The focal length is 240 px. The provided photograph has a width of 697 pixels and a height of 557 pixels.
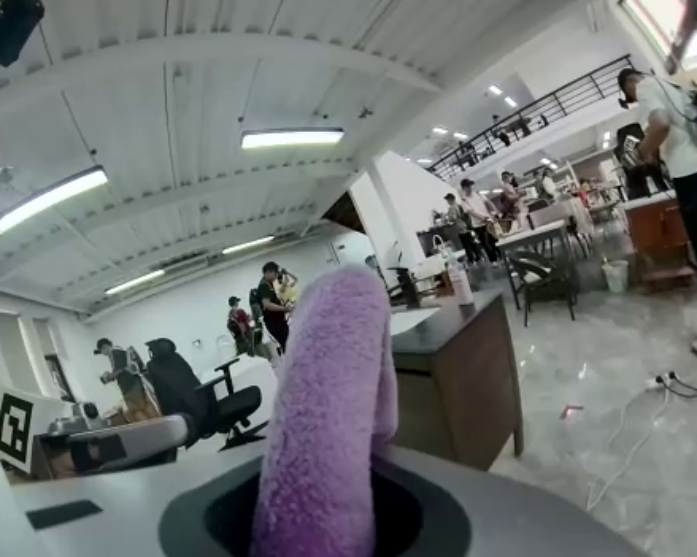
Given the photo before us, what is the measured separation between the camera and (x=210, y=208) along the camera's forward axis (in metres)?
3.532

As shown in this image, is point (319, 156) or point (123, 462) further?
point (319, 156)

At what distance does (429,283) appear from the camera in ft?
12.491

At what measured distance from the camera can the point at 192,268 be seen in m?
4.794

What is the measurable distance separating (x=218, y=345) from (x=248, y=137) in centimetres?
439.1

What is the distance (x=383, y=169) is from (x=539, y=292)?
9.846 ft

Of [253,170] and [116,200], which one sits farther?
[253,170]

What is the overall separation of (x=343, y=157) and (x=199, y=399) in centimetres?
405.9

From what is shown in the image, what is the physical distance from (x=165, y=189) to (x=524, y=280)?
408.5cm

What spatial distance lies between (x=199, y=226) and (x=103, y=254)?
1.707 meters

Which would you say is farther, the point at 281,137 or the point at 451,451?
the point at 281,137

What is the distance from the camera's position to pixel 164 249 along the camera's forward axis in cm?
382.6

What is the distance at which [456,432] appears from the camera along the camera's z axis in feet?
1.838

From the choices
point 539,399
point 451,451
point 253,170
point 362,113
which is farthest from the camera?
point 253,170

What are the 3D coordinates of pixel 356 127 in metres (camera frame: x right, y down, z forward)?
(0.148, -2.161, 3.261)

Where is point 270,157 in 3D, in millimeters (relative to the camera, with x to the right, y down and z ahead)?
(-1026, -1695, 3112)

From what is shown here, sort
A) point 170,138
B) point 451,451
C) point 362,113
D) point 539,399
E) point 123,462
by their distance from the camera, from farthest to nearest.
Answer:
1. point 362,113
2. point 170,138
3. point 539,399
4. point 451,451
5. point 123,462

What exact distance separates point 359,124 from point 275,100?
4.685 feet

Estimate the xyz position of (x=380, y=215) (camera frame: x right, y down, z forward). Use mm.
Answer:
(648, -1291, 4907)

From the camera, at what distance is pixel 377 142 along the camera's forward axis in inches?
142.86

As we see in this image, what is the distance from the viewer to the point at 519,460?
774 mm

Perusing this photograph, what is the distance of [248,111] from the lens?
6.953 feet

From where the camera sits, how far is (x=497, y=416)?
0.701 meters
